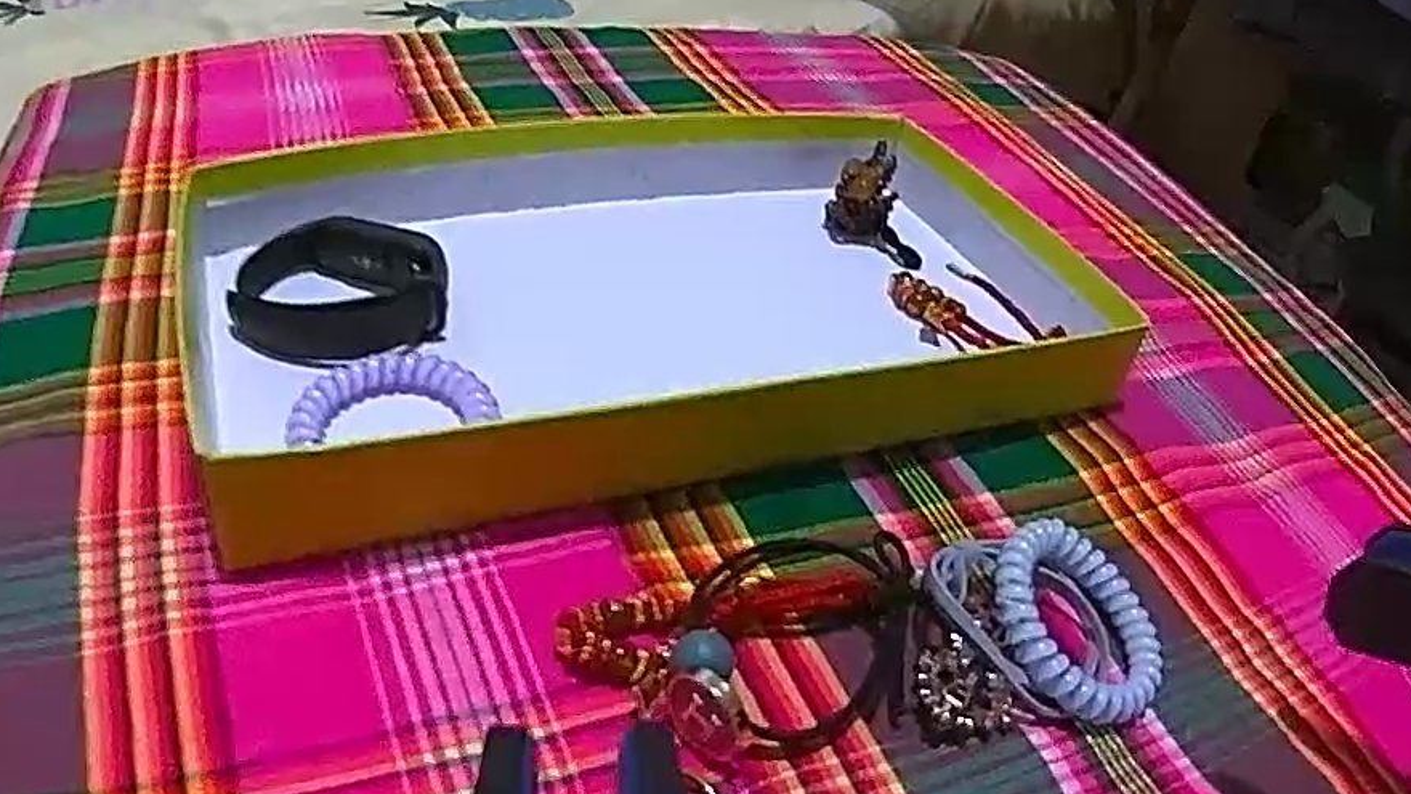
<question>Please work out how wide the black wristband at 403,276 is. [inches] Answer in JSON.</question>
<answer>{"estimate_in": 2.5}</answer>
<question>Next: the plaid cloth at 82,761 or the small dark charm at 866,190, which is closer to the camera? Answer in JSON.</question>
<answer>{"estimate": "plaid cloth"}</answer>
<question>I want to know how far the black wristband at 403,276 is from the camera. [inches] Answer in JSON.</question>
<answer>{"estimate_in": 11.3}</answer>
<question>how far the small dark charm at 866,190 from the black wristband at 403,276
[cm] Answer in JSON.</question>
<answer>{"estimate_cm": 17.1}</answer>
